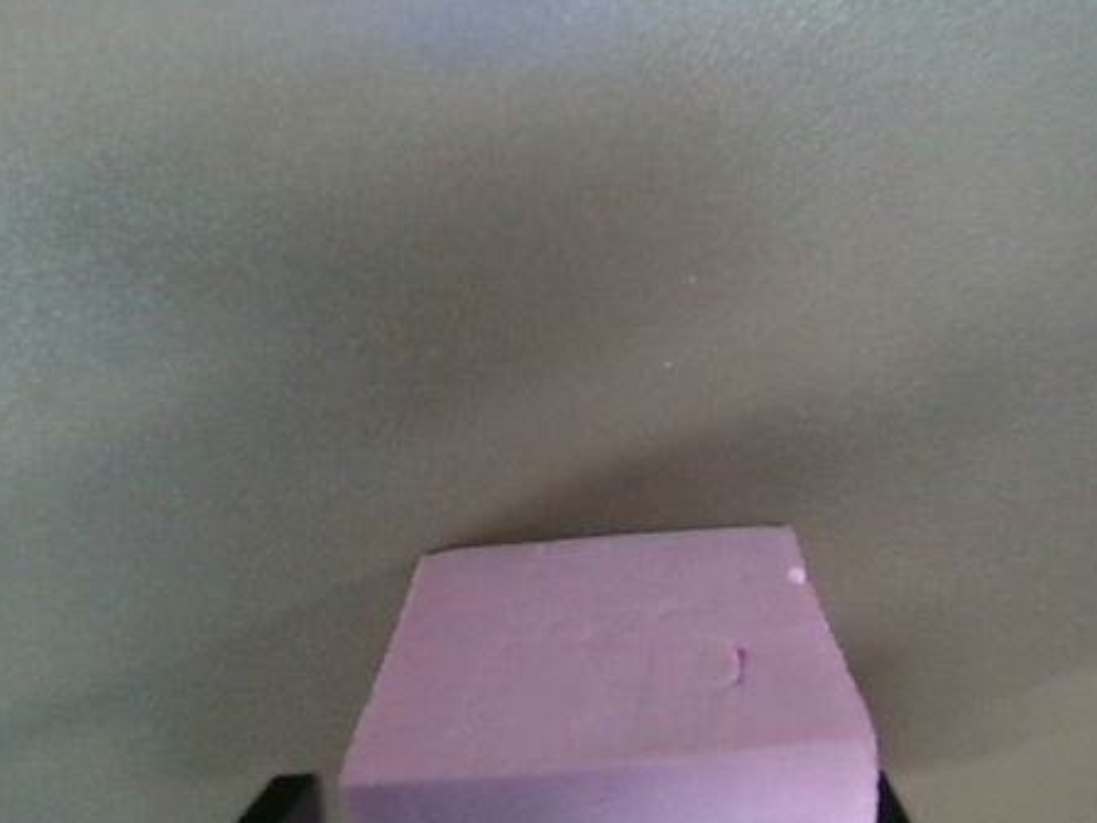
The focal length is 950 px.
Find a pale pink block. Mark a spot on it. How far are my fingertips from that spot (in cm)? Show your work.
Where the fingertips would meet: at (583, 789), depth ≈ 16.4 cm
Pale pink block: at (615, 684), depth ≈ 12.0 cm
Forward = object depth − fingertip depth = 12.0 − 16.4 = -4.4 cm
Right of the fingertips ≈ 0.7 cm
Down from the fingertips ≈ -2.9 cm
Straight-line distance = √(forward² + right² + down²) = √((-4.4)² + 0.7² + (-2.9)²) = 5.3 cm
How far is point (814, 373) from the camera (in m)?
0.152
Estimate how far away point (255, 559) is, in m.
0.161
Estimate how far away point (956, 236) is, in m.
0.144
